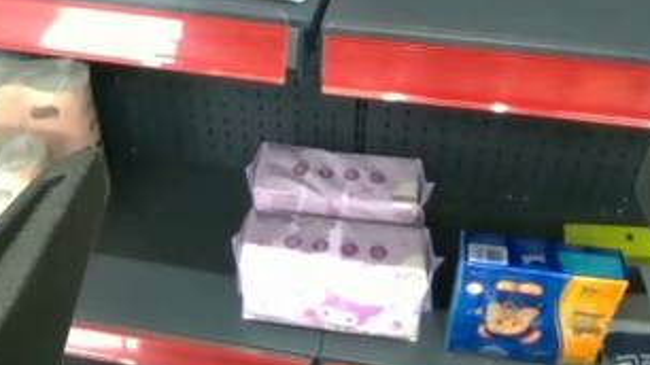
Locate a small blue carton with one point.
(534,298)
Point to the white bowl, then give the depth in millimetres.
No white bowl in view, so I can't say.
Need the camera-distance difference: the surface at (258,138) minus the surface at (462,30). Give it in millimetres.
453 mm.
